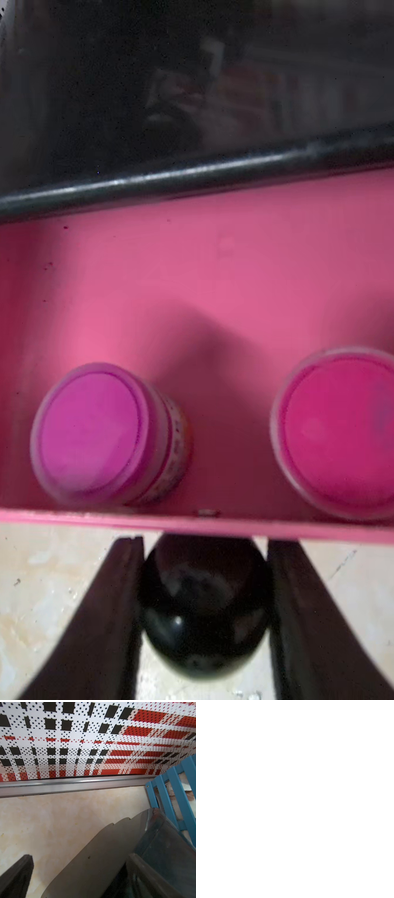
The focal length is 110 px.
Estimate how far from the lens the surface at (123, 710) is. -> roughly 8.4 in
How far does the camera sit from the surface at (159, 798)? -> roughly 14.2 in
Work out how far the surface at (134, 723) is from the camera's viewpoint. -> roughly 9.8 in
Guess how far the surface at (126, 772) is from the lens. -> roughly 16.7 in
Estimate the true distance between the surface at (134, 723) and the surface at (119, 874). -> roughly 10.5 in
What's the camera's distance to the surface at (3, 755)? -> roughly 8.5 in
